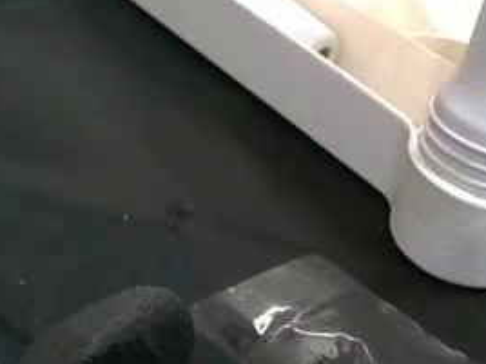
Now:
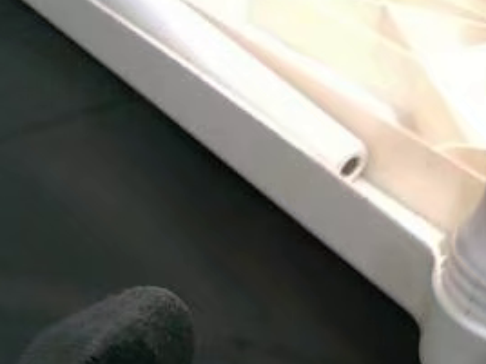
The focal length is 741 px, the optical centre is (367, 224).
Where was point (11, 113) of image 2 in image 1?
out of view
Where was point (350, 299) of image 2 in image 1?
[303, 184]
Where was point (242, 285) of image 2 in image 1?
[190, 161]
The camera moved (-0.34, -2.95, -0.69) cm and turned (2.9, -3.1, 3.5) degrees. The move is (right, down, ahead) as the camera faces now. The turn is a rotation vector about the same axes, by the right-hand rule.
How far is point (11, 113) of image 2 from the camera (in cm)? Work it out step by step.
Same point in image 1: out of view, so can't triangulate
Estimated depth ≈ 37.2 cm
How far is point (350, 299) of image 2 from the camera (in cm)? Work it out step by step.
Same point in image 1: (303, 184)
Lens distortion: small
Corrected for the turn = (303, 184) rotated by (-2.9, 3.1, -3.5) degrees = (342, 224)
Disparity in y = 224 − 299 = -75 px
Pixels from centre = 224 − 224 = 0 px
Depth = (focal length × move down − pixels from centre × move ahead) ÷ disparity = (741 × (-2.95) − 0 × (-0.69)) ÷ (-75) = (-2185.95 − 0) ÷ (-75) = -2185.95 ÷ (-75) = 29.1 cm
